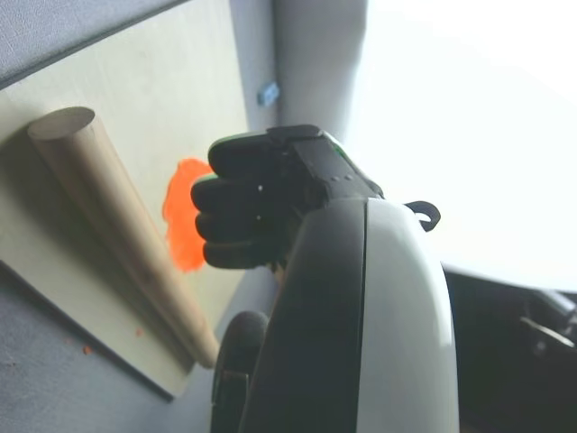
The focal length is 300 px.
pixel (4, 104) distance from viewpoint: 105 mm
